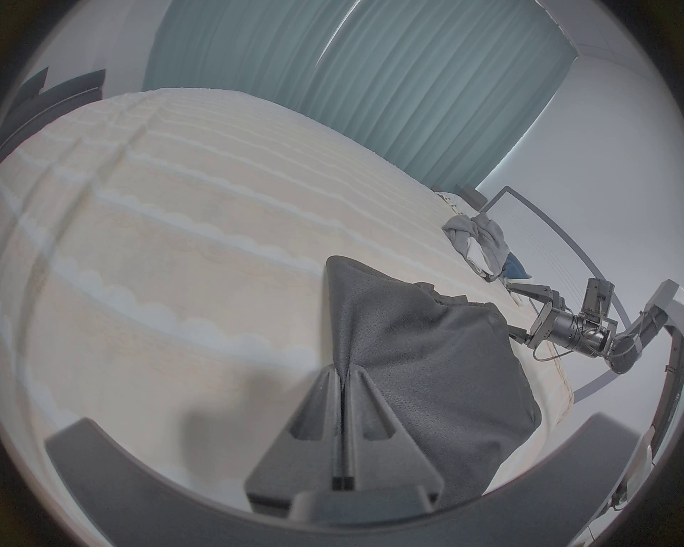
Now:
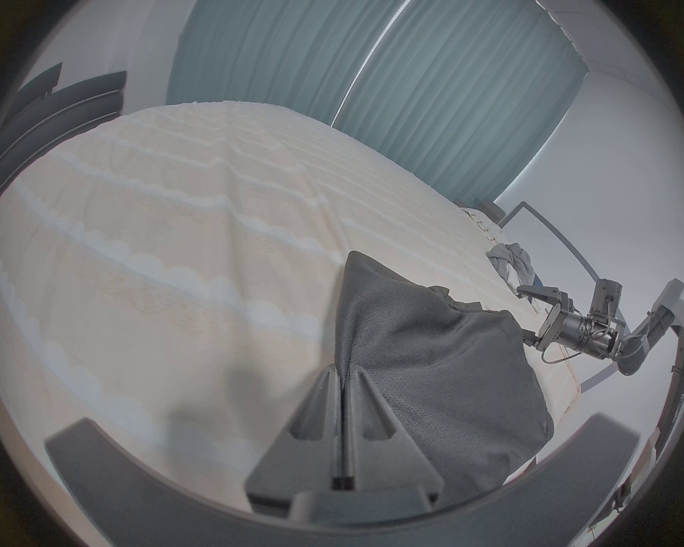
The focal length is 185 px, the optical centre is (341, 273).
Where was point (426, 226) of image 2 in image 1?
[312, 169]
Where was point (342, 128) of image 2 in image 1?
[308, 112]
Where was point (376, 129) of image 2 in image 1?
[343, 109]
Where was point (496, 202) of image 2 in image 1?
[478, 189]
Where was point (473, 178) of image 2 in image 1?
[452, 162]
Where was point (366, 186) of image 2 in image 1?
[237, 133]
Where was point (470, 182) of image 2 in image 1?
[449, 167]
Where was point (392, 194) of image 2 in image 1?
[282, 143]
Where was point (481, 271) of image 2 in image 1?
[406, 231]
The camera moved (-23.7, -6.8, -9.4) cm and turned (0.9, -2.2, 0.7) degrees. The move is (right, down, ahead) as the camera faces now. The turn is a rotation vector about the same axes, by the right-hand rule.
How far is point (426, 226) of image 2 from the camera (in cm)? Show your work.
In image 1: (312, 169)
Lens distortion: too large to triangulate
Depth ≈ 39.6 cm
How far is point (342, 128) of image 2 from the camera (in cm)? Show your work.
In image 1: (308, 112)
Lens distortion: too large to triangulate
Depth ≈ 121.9 cm
